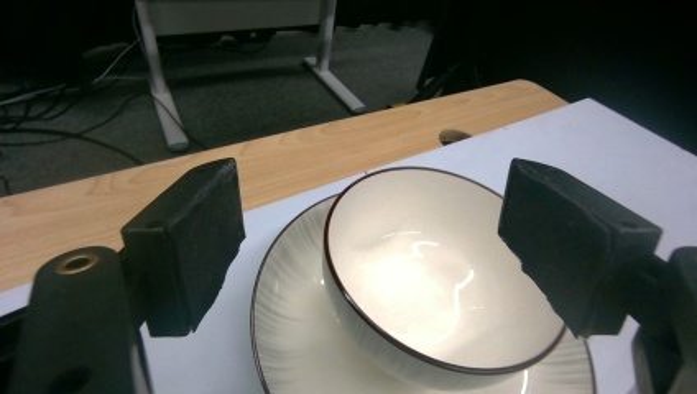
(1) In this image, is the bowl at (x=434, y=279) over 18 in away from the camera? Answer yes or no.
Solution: no
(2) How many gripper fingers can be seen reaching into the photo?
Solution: Two
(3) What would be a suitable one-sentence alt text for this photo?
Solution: A cream bowl with a dark rim sits on a matching plate between two black gripper fingers.
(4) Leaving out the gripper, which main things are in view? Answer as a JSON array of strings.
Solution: ["bowl", "plate", "wooden table", "white sheet", "metal legs", "cables", "carpet"]
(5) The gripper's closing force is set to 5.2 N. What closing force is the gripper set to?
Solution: 5.2 N
